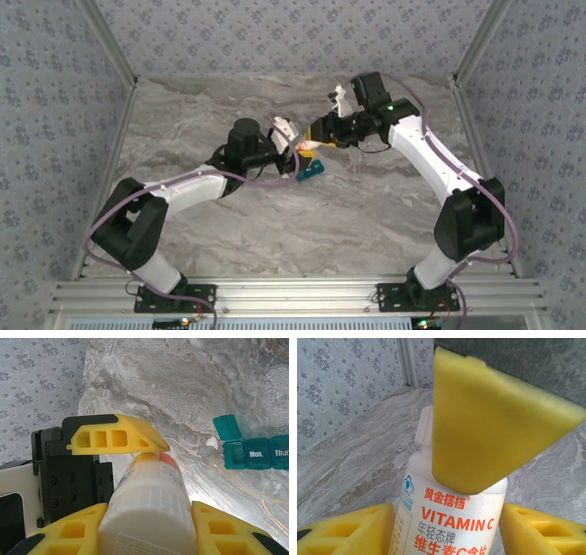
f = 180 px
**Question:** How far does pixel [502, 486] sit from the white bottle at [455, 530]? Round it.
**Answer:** 0.02 m

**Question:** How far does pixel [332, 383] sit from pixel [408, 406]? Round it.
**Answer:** 0.21 m

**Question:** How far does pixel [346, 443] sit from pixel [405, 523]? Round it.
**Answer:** 0.44 m

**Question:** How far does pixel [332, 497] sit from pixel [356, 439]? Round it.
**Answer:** 0.17 m

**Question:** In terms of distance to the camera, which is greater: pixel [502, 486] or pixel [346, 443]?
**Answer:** Pixel [346, 443]

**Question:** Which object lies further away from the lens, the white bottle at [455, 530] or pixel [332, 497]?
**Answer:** Pixel [332, 497]

